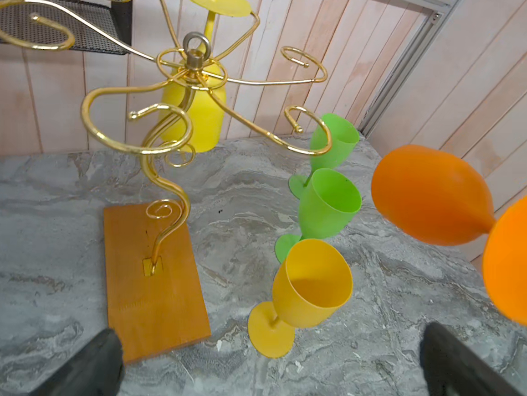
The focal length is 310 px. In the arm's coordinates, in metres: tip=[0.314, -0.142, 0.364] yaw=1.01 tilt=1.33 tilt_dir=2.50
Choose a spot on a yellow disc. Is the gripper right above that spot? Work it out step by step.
Yellow disc: pixel (271, 338)
Where the gripper would land: below the picture
Offset right in the picture: about 0.112 m
Offset up in the picture: about 0.138 m
Picture right, in the arm's axes = (cos(yaw), sin(yaw)) = (cos(1.01), sin(1.01)) = (0.532, 0.847)
Picture up, in the arm's axes = (-sin(yaw), cos(yaw)) = (-0.847, 0.532)
Move = offset right * picture right + offset up * picture up = 0.112 * (0.532, 0.847) + 0.138 * (-0.847, 0.532) = (-0.057, 0.168) m
New position = tip + move = (0.314, -0.142) + (-0.057, 0.168) = (0.257, 0.026) m
Length of the move = sqrt((-0.057)^2 + 0.168^2) = 0.177 m
Lined up (within 0.02 m)? 0.177 >= 0.02, so no
